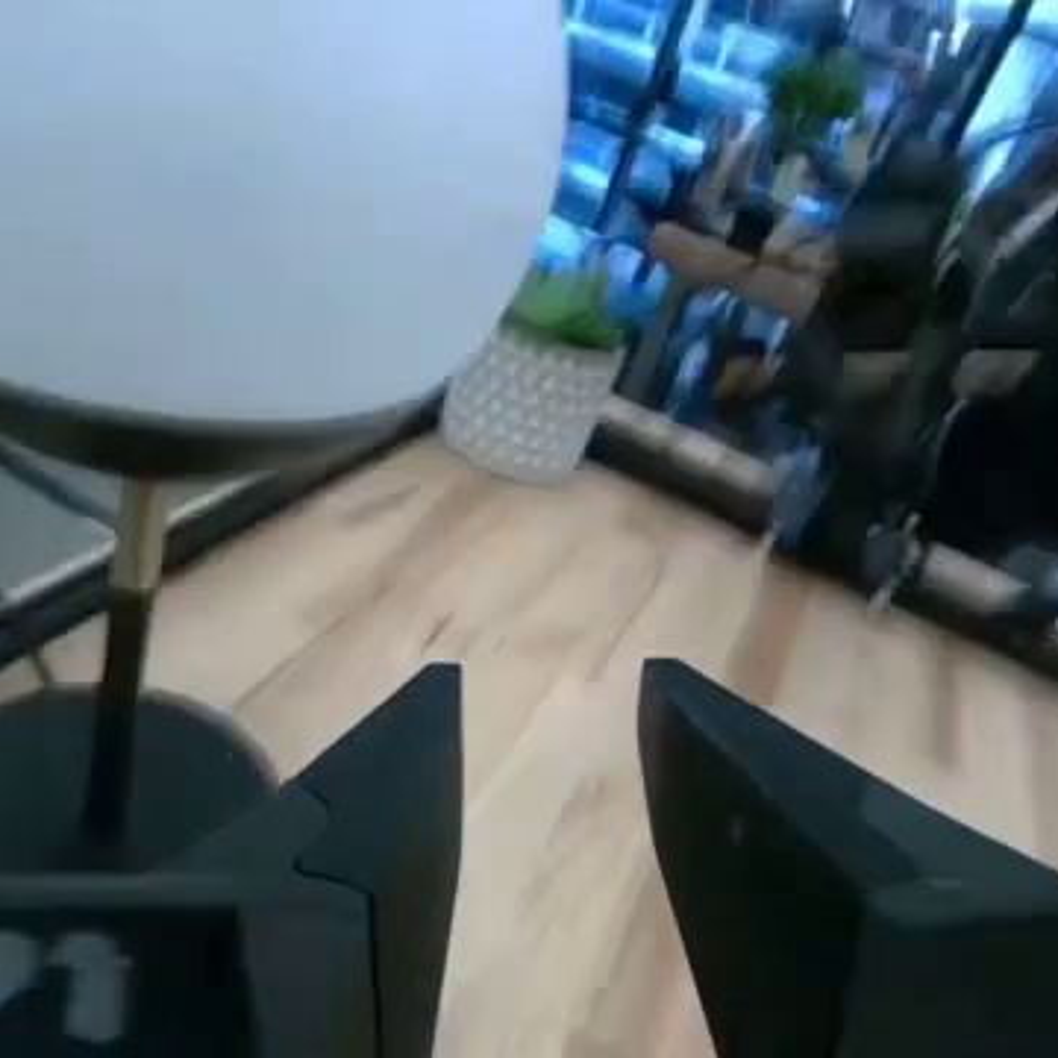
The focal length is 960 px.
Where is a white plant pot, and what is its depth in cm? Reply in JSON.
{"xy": [521, 407], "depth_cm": 79.0}
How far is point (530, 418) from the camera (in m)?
0.793
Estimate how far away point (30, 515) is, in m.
2.054
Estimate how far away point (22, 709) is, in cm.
42.8
